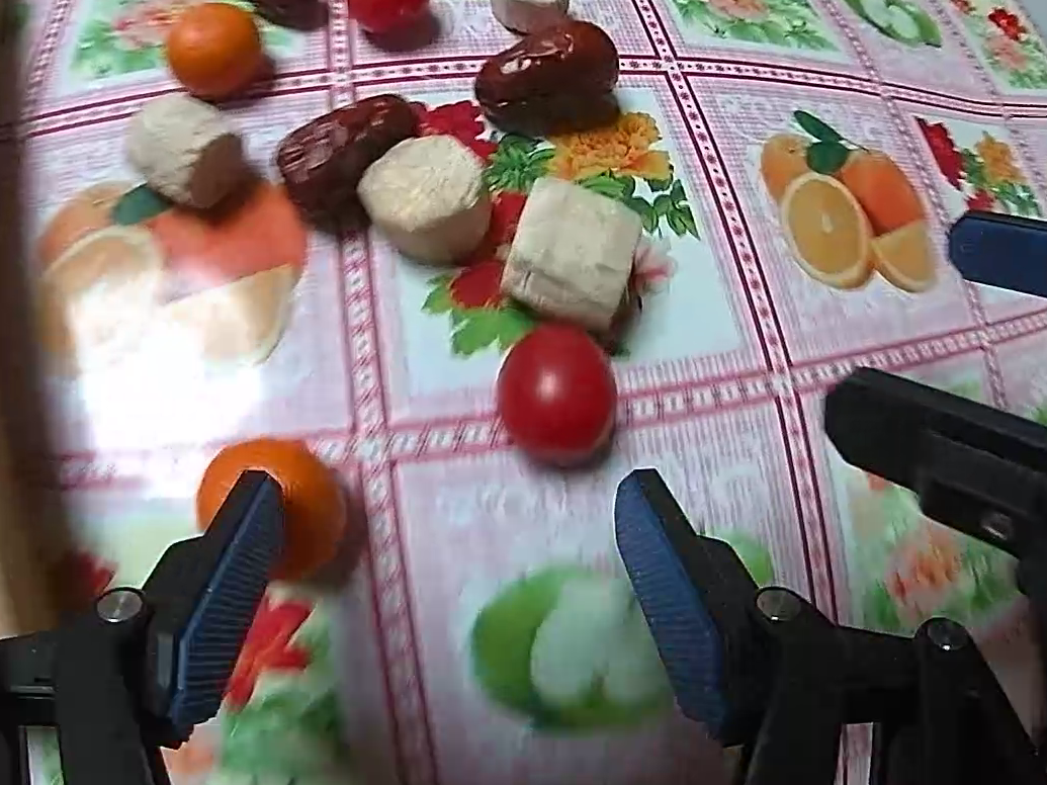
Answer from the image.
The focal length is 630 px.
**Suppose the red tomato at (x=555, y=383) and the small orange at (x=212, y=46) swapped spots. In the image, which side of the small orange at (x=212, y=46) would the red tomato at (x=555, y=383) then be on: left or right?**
left

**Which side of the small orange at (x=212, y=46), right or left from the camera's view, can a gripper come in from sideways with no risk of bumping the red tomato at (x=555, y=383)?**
left

